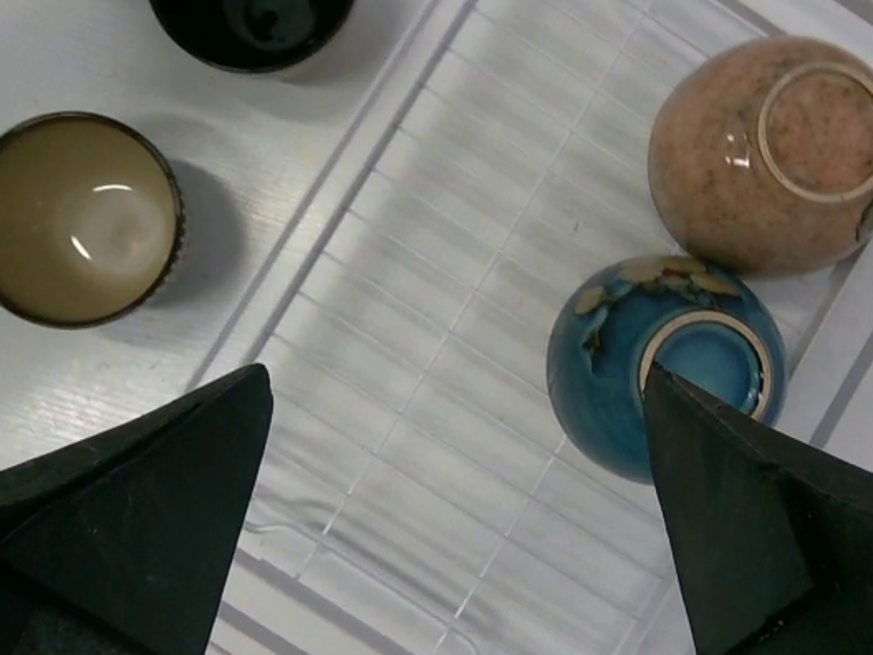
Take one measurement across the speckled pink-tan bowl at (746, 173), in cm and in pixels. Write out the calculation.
Physical span ≈ 11.8 cm
Opposite edges: (776, 37), (776, 274)
Apparent span = 274 − 37 = 237 px
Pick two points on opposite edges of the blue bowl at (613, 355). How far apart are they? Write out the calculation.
Physical span ≈ 11.3 cm
Opposite edges: (555, 413), (763, 306)
Apparent span = √((763 − 555)² + (413 − 306)²) = 234 px
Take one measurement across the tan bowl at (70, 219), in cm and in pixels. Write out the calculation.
Physical span ≈ 11.1 cm
Opposite edges: (71, 113), (71, 327)
Apparent span = 327 − 113 = 214 px
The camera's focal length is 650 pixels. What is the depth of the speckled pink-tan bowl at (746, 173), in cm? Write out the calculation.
Distance from the camera = focal length × physical span / apparent span = 650 × 11.8 / 237 = 32.4 cm
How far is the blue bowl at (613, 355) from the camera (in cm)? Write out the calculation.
Distance from the camera = focal length × physical span / apparent span = 650 × 11.3 / 234 = 31.4 cm
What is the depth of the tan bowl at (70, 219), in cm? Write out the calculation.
Distance from the camera = focal length × physical span / apparent span = 650 × 11.1 / 214 = 33.7 cm
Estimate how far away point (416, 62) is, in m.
0.401
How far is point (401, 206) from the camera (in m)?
0.398
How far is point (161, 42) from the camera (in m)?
0.394
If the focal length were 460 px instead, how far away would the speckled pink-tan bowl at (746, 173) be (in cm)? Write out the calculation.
Distance from the camera = focal length × physical span / apparent span = 460 × 11.8 / 237 = 22.9 cm
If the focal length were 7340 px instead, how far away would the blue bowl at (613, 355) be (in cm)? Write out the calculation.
Distance from the camera = focal length × physical span / apparent span = 7340 × 11.3 / 234 = 354.5 cm
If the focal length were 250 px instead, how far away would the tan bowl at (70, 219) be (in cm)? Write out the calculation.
Distance from the camera = focal length × physical span / apparent span = 250 × 11.1 / 214 = 13.0 cm
